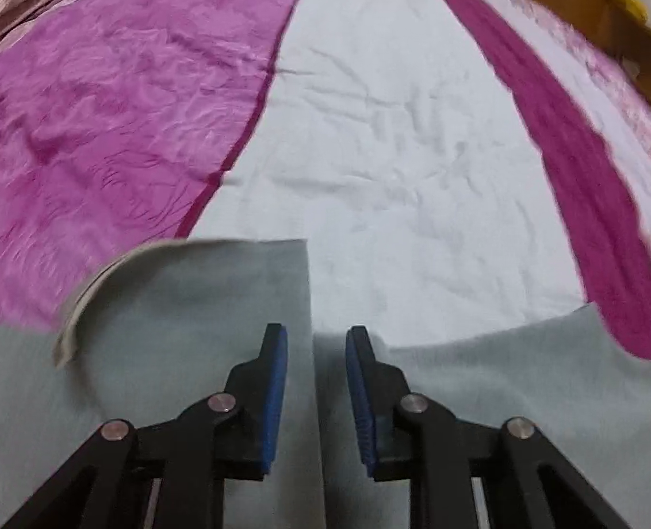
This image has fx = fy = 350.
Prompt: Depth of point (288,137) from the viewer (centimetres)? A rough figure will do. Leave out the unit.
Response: 25

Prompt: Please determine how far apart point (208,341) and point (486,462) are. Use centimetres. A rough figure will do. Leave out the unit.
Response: 11

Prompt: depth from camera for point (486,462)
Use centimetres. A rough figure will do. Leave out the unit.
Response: 6

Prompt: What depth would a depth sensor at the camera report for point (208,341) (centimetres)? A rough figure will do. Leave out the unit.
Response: 14

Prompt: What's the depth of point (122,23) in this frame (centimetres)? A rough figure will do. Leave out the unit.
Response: 31

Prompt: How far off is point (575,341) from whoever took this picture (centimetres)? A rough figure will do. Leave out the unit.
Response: 19

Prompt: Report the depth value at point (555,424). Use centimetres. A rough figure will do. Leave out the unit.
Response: 16

